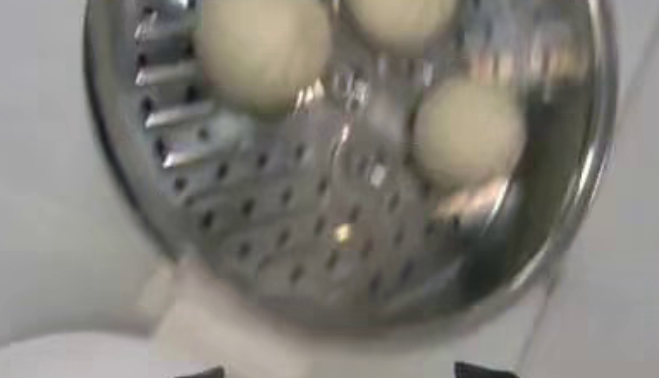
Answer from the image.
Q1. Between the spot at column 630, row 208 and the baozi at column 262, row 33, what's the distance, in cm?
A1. The estimated distance from the baozi at column 262, row 33 to the spot at column 630, row 208 is 52.0cm.

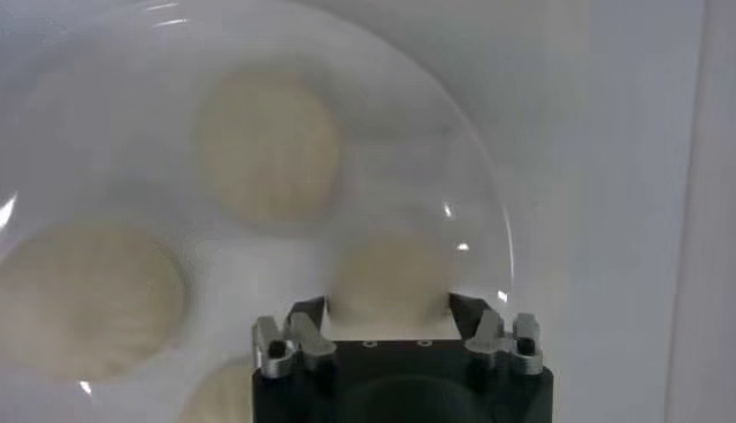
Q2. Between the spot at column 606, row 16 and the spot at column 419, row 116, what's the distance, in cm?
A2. The estimated distance from the spot at column 419, row 116 to the spot at column 606, row 16 is 17.9cm.

